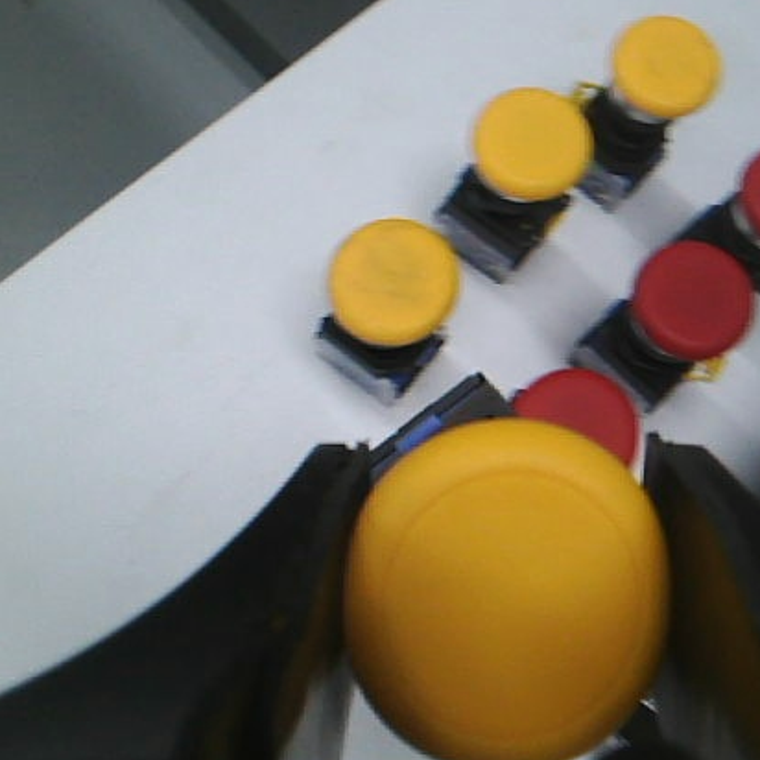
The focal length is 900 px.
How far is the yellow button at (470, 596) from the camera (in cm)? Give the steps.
Actual span ~ 3.7 cm
Edge pixels: (345, 596), (666, 596)
Apparent span = 666 - 345 = 321 px
Distance = focal length * actual span / apparent span = 900 * 3.7 / 321 = 10.4 cm
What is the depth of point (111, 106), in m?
1.134
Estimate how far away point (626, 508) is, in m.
0.107
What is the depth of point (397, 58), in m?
0.364
